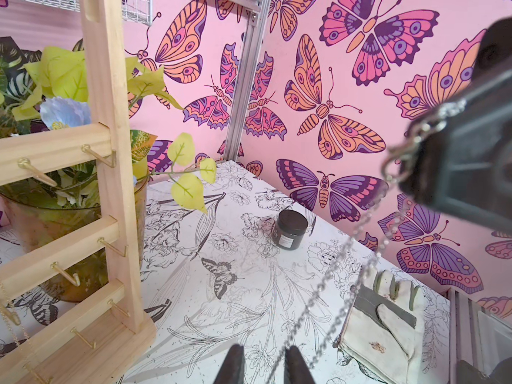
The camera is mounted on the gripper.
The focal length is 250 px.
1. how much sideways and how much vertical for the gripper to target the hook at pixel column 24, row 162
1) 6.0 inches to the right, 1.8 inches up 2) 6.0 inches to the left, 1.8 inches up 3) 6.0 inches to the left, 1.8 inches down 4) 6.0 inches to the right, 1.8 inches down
2) 6.0 inches to the left, 1.8 inches up
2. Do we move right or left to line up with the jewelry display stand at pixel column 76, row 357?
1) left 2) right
1) left
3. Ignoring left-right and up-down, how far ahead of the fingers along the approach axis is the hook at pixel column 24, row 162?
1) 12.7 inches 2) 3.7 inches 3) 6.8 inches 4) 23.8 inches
2) 3.7 inches
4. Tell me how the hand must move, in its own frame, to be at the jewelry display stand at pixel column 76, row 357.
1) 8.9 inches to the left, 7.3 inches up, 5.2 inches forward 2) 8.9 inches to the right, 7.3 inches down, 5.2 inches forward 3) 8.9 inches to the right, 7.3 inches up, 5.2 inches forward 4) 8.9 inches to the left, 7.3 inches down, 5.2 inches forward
4) 8.9 inches to the left, 7.3 inches down, 5.2 inches forward
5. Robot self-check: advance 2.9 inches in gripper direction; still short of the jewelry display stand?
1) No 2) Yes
2) Yes
